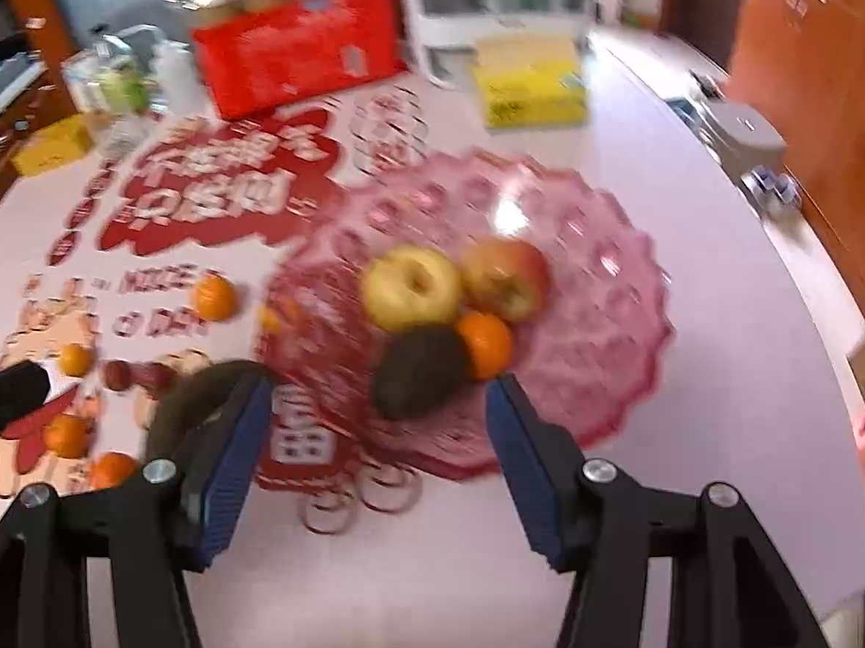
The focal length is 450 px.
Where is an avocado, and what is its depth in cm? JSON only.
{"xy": [419, 370], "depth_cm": 25.6}
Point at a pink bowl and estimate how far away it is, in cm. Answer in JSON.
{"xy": [613, 287], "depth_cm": 29.9}
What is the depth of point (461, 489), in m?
0.27
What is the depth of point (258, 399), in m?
0.10
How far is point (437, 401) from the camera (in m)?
0.26
